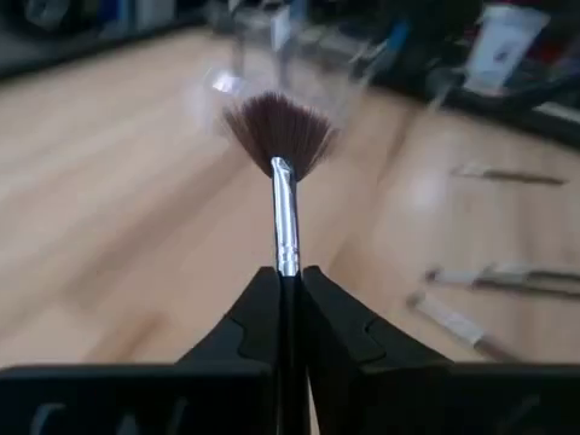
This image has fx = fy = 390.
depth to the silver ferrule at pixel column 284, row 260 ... 10.8 centimetres
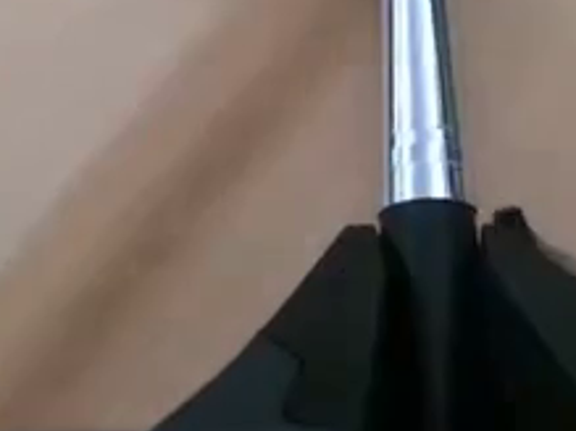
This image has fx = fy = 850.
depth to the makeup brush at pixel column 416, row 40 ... 11.4 centimetres
